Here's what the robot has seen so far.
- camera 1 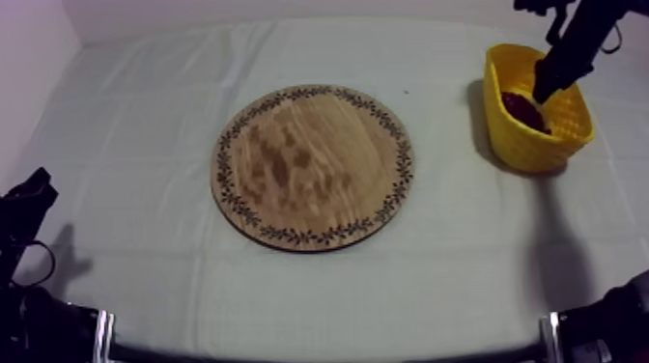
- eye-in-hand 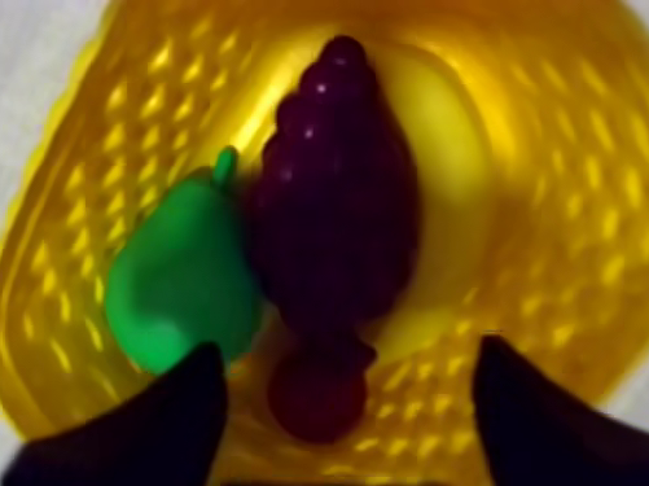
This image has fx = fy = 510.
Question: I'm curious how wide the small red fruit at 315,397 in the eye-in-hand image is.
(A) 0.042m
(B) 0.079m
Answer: A

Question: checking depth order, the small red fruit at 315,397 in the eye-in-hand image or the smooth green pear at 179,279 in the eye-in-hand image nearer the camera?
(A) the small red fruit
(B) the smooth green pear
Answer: B

